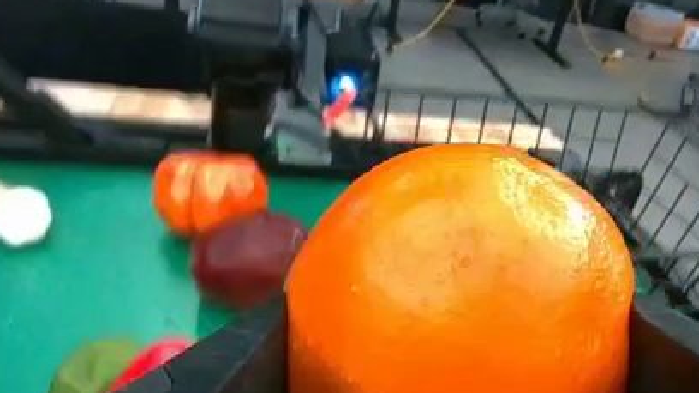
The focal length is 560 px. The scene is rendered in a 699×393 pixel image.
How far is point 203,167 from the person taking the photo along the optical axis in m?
0.416

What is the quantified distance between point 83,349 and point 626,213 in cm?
48.9

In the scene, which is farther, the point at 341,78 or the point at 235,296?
the point at 341,78

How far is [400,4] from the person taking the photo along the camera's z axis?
4.449 meters

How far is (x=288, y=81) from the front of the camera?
509 millimetres

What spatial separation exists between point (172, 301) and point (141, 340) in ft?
0.126

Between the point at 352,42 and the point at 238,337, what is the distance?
2.113 metres

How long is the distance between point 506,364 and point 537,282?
13 millimetres

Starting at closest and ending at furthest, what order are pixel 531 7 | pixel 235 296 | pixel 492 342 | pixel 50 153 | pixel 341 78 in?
pixel 492 342 < pixel 235 296 < pixel 50 153 < pixel 341 78 < pixel 531 7

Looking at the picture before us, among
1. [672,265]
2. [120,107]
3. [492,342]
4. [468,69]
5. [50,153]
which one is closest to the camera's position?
[492,342]

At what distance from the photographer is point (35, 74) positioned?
1345 millimetres

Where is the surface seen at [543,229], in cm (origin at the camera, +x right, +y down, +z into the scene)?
(3.1, 0.5, 8.7)

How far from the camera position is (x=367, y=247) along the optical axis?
3.51 inches

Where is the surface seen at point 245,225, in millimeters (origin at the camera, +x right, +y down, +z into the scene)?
(-64, 19, 365)

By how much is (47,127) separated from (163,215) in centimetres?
16.3

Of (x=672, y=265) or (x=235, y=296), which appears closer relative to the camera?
(x=235, y=296)

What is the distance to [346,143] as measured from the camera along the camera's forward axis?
0.573 m

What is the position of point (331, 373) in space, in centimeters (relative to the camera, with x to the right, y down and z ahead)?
(-0.3, 2.8, 8.6)

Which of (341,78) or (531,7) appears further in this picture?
(531,7)

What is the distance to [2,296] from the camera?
0.374 metres

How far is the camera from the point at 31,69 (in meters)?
1.341

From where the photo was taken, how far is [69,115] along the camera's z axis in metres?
0.507

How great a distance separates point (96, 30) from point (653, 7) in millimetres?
5002
